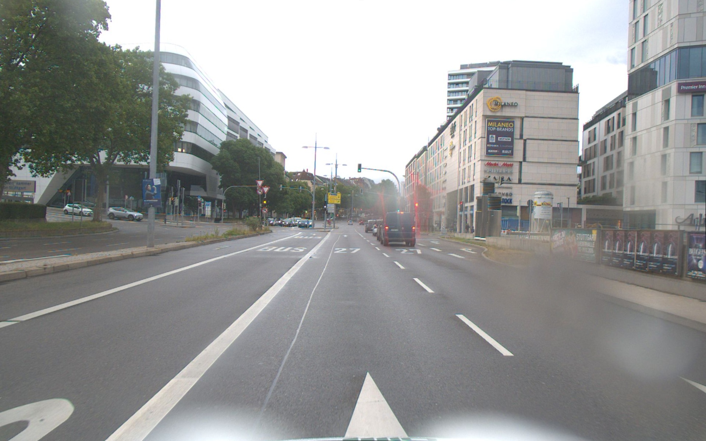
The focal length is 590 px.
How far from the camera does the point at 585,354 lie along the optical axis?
7187 mm

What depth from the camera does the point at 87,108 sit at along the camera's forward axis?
4127 cm

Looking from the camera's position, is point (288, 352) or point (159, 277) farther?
point (159, 277)

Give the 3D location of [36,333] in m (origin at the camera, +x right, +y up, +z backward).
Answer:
(-4.42, -1.52, -8.14)

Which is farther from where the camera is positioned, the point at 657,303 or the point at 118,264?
the point at 118,264

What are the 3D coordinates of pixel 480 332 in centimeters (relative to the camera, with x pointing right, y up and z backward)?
(175, -158, -851)

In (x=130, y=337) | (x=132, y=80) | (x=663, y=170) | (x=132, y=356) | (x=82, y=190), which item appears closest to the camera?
(x=132, y=356)

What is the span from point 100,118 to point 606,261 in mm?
35247

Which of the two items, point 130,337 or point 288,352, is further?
point 130,337

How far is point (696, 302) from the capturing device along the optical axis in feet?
35.6

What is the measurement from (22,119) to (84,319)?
2904 centimetres

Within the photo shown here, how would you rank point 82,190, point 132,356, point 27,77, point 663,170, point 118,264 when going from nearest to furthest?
point 132,356 → point 118,264 → point 27,77 → point 82,190 → point 663,170

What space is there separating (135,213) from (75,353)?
77605 millimetres

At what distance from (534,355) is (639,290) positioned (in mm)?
6837

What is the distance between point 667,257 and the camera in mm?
12441

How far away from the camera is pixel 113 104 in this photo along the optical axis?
135ft

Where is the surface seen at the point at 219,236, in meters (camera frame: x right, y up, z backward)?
(-9.15, -1.23, -39.12)

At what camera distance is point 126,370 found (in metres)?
6.20

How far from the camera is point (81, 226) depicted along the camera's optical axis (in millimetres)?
44326

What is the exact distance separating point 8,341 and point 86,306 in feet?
9.29

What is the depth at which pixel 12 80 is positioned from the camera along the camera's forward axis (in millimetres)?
32594

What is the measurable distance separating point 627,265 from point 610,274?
3.34 ft

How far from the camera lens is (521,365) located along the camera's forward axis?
21.8ft
